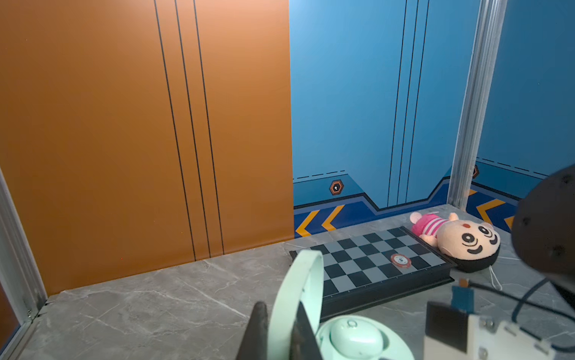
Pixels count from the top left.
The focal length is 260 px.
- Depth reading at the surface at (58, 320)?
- 19.1 inches
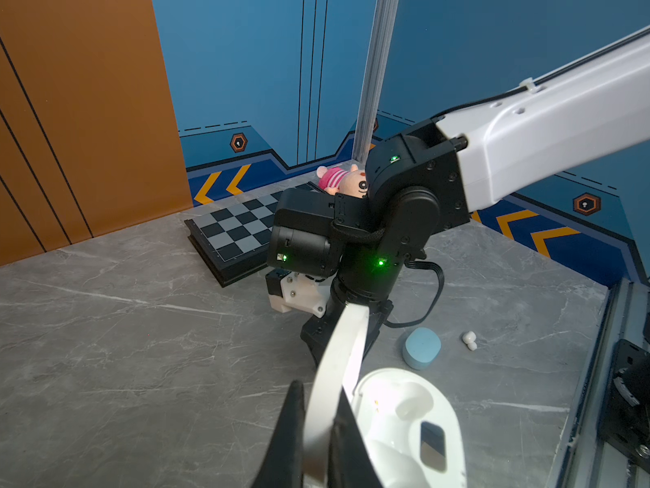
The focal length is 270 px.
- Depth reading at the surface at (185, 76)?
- 20.3 inches
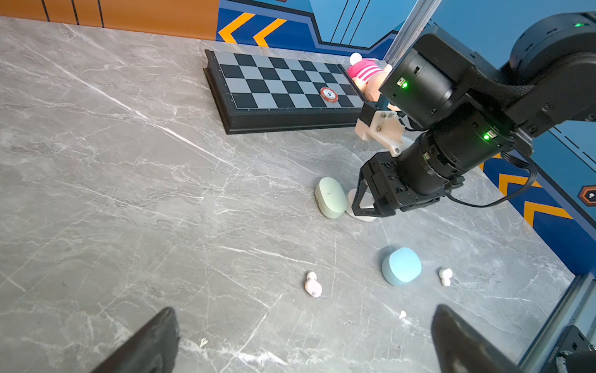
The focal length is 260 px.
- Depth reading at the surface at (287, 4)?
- 23.0 inches
